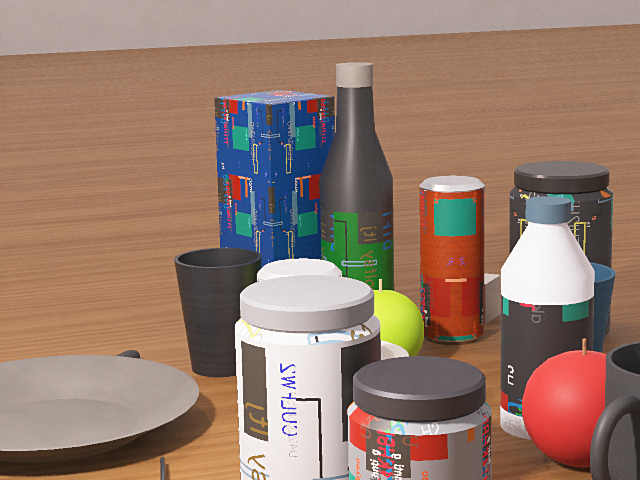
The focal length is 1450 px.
(1) What's the distance to the bottle at [542, 302] from the camera position, in cm? Roughly is fine. Format: JSON
Solution: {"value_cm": 95}
(2) How far into the scene is the jar at [301, 373], counting from the camera, in cm? Roughly is fine. Format: JSON
Solution: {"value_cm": 79}
(3) how far away is the cup at [214, 304] from the jar at [301, 373]
[cm] Roughly is fine. Format: JSON
Solution: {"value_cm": 32}
(4) I want the one farther from the camera, point [298, 151] or point [511, 255]. Format: JSON
Solution: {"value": "point [298, 151]"}
(5) depth of point [218, 18] relative to the cup at [214, 304], how much more
[cm] Roughly is fine. Format: JSON
Solution: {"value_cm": 299}
(6) What distance separates point [146, 337] from the camera, in cm? Roughly is fine. Format: JSON
Solution: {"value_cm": 124}
(7) I'm wondering how far the bottle at [542, 302] is from point [511, 255]. [cm] Roughly is fine. Format: JSON
Solution: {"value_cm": 4}
